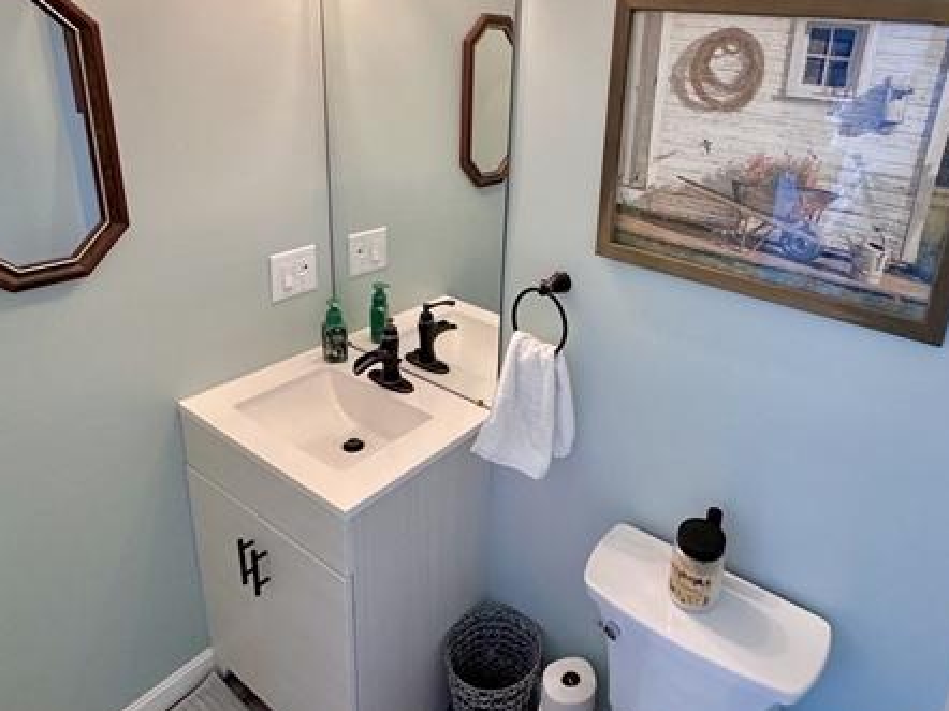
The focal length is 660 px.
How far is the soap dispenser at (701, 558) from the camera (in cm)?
122.5
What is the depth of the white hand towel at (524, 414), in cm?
147.0
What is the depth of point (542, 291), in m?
1.445
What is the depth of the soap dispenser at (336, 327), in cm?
180.3
